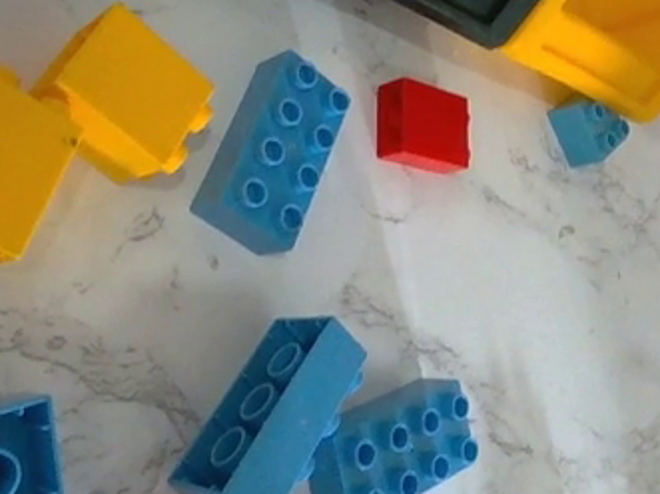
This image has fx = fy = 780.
From the camera's angle, does the blue lego located at (405, 441) head right if it's pushed at the blue brick located at (254, 196)?
No.
Sliding the blue lego located at (405, 441) toward the yellow lego located at (134, 96)? Push it left or right, as the camera sees it?
Left.
Going by the picture, should the yellow lego located at (134, 96) be shifted right or left to make it more off-centre?
Left.
